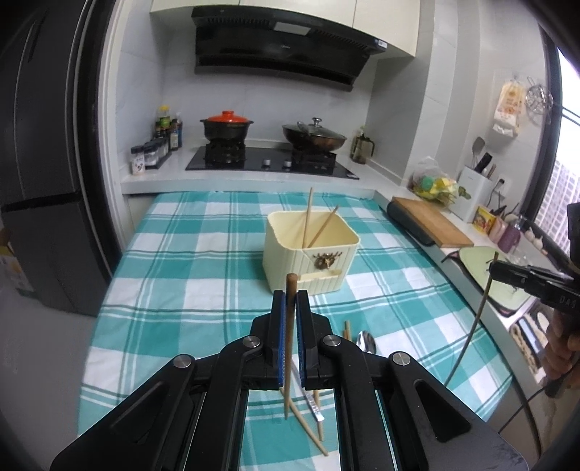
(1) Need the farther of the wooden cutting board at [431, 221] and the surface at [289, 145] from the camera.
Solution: The surface at [289, 145].
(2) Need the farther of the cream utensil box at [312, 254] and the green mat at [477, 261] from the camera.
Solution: The green mat.
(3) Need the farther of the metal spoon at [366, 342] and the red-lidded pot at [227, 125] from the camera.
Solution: The red-lidded pot.
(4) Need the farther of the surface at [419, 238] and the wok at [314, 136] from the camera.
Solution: The wok at [314, 136].
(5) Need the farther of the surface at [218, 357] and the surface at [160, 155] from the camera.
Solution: The surface at [160, 155].
